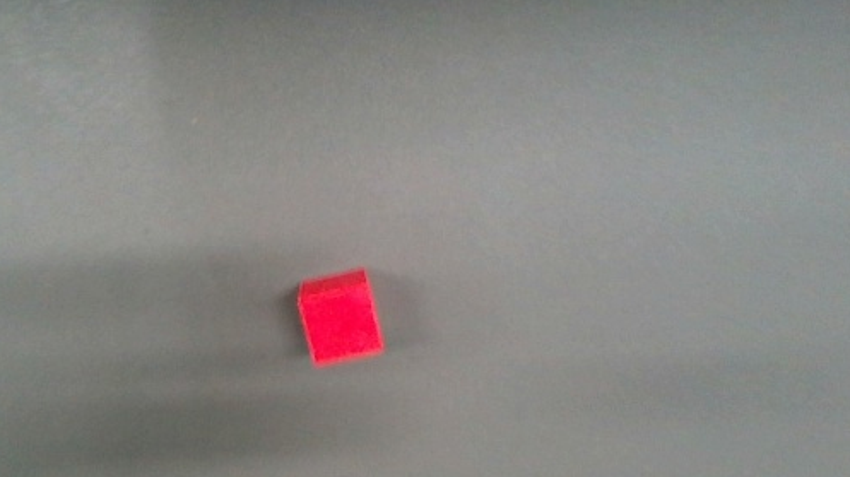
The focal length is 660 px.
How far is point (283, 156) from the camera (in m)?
0.324
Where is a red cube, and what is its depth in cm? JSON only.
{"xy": [336, 305], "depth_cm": 31.1}
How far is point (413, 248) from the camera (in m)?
0.336
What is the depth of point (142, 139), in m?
0.322
